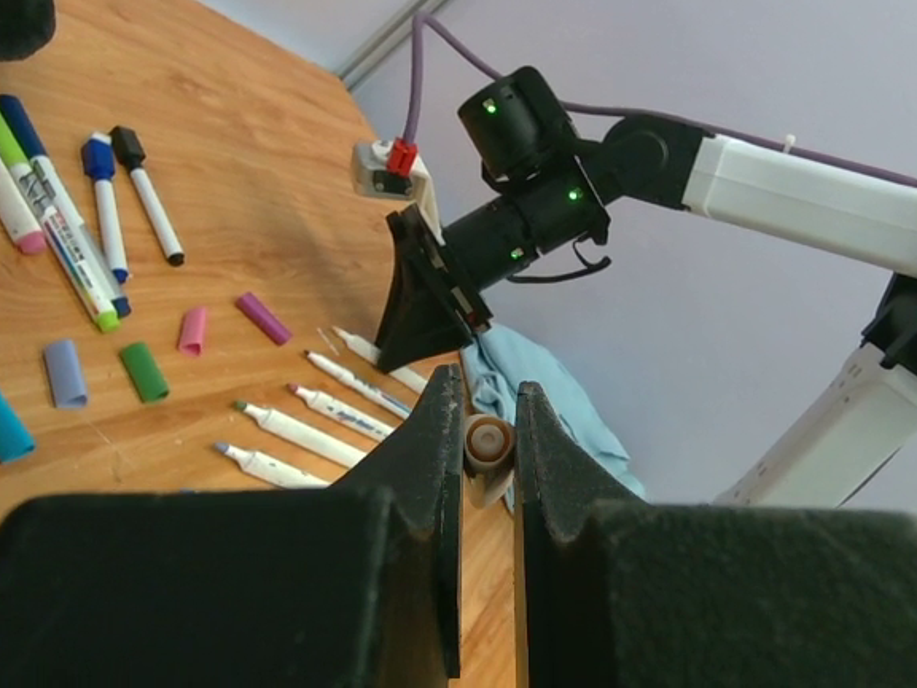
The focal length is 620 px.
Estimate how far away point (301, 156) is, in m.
0.631
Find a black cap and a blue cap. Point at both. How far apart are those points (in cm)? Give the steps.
Black cap: at (129, 153), depth ~ 39.3 cm
Blue cap: at (69, 392), depth ~ 26.8 cm
Difference across the image ~ 14.4 cm
Depth difference = 39.3 - 26.8 = 12.5 cm
Distance = sqrt(difference across the image**2 + depth difference**2) = sqrt(14.4**2 + 12.5**2) = 19.1 cm
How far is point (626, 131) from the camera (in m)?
0.427
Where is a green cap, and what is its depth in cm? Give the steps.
Location: (137, 357)
Opposite edges: (130, 345), (158, 400)
Size in the image = sqrt((158 - 130)**2 + (400 - 345)**2) = 62 px
Real size ~ 3.2 cm
Distance = focal length * real size / size in the image = 620 * 3.2 / 62 = 32.0 cm
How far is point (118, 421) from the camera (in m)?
0.289
